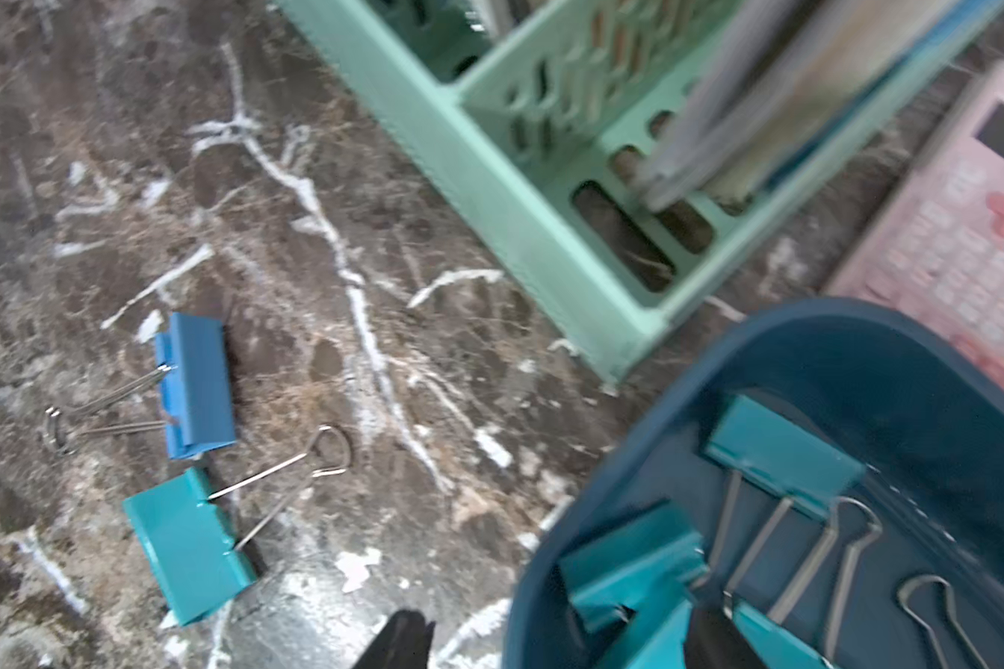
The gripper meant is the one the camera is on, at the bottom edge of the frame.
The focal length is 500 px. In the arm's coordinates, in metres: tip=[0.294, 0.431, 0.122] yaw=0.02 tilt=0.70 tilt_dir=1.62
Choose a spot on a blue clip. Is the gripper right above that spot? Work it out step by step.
Blue clip: pixel (612, 570)
Spot straight below the gripper: (557, 564)
Gap right in the picture ≈ 0.020 m
Gap up in the picture ≈ 0.000 m
Picture right, in the arm's axes = (cos(yaw), sin(yaw)) = (cos(0.02), sin(0.02)) = (1.000, 0.020)
Picture up, in the arm's axes = (-sin(yaw), cos(yaw)) = (-0.020, 1.000)
Move = gap right * picture right + gap up * picture up = 0.020 * (1.000, 0.020) + 0.000 * (-0.020, 1.000) = (0.020, 0.000) m
New position = tip + move = (0.294, 0.431) + (0.020, 0.000) = (0.314, 0.431) m
Distance to move = sqrt(0.020^2 + 0.000^2) = 0.02000 m
Lined up (within 0.02 m)? 0.02000 >= 0.02, so no
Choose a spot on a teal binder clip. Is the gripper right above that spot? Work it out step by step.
Teal binder clip: pixel (203, 570)
Spot straight below the gripper: (557, 564)
Gap right in the picture ≈ -0.134 m
Gap up in the picture ≈ -0.003 m
Picture right, in the arm's axes = (cos(yaw), sin(yaw)) = (cos(0.02), sin(0.02)) = (1.000, 0.020)
Picture up, in the arm's axes = (-sin(yaw), cos(yaw)) = (-0.020, 1.000)
Move = gap right * picture right + gap up * picture up = -0.134 * (1.000, 0.020) + (-0.003) * (-0.020, 1.000) = (-0.134, -0.006) m
New position = tip + move = (0.294, 0.431) + (-0.134, -0.006) = (0.160, 0.425) m
Distance to move = sqrt((-0.134)^2 + (-0.006)^2) = 0.134 m
Lined up (within 0.02 m)? 0.134 >= 0.02, so no
